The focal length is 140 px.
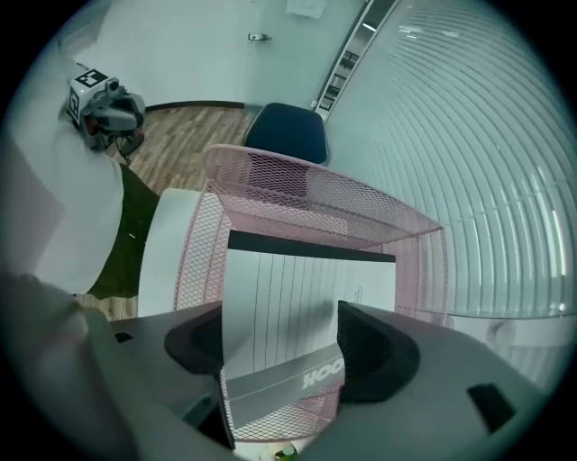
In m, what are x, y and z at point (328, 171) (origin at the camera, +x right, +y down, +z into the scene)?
(0.031, -0.045, 0.098)

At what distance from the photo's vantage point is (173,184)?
1.133 meters

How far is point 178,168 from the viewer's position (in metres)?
1.190

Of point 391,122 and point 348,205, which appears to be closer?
point 348,205

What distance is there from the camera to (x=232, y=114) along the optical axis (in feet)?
5.492

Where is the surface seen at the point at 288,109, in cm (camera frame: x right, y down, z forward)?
(0.4, -59.6, 54.2)

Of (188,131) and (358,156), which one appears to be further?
(188,131)

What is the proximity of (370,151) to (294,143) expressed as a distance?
44.4 centimetres

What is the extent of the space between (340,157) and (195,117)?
222.9 centimetres

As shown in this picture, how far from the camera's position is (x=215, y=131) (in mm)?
1487

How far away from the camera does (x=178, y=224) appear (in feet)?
1.311

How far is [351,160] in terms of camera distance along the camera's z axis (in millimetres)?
505

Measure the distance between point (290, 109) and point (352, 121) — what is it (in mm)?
306

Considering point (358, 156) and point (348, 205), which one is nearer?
point (348, 205)

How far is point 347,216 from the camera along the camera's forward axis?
6.43 inches

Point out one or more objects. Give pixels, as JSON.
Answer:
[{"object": "pink mesh desk organizer", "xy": [297, 179]}, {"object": "white lined notebook", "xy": [297, 305]}]

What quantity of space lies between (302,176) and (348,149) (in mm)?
594

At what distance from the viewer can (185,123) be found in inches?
52.68
